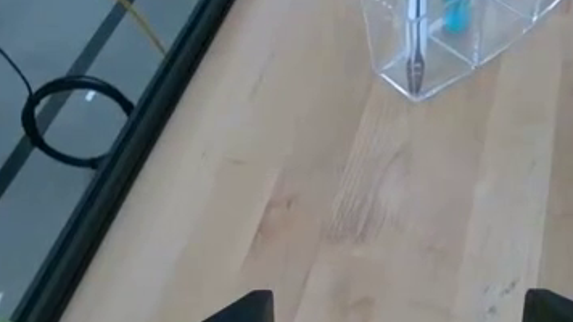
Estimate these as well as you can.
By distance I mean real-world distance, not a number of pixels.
How far is the point at (x=549, y=255) to the point at (x=245, y=210)? No need to be exact. Say it as you would aloud.
Answer: Two hundred five millimetres.
Could you tell me how far apart the point at (x=16, y=221) and the point at (x=198, y=102) really are? No need to be exact. Say it as you would aloud.
Answer: One thousand three hundred forty millimetres.
Depth ordering question: the point at (x=198, y=102) in front of the point at (x=502, y=253) relative to the camera?
Answer: Nope.
Okay, the point at (x=549, y=255) versus the point at (x=245, y=210): which one's closer to the camera?
Answer: The point at (x=549, y=255).
is the camera less than 2400 millimetres away from the point at (x=16, y=221)
Answer: Yep.
If I'm looking through this camera, how far away is the point at (x=137, y=268)? No need to be exact. Say it as you would aloud.
Answer: Three hundred sixty-six millimetres.
From where this photo was taken, how far away is the point at (x=420, y=42)? No need to be exact. Say it as you would aloud.
Answer: Three hundred eighty-three millimetres.
